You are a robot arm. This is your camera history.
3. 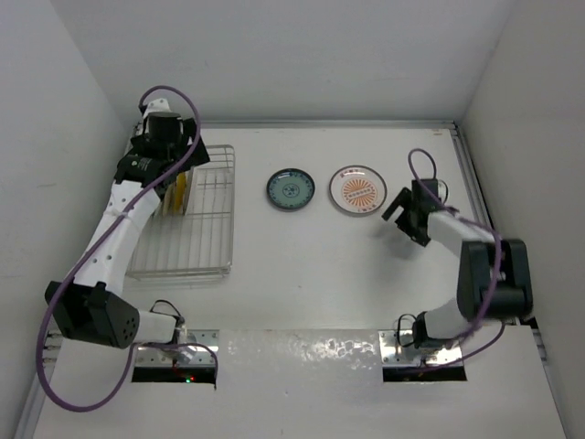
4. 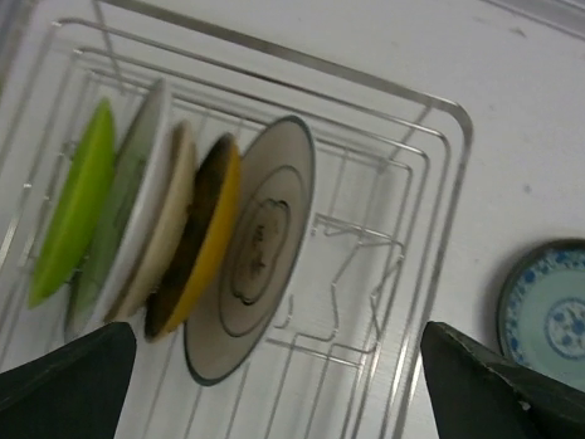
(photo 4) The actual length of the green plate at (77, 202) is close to 4.6 inches.
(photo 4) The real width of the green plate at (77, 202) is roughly 1.0 inches.
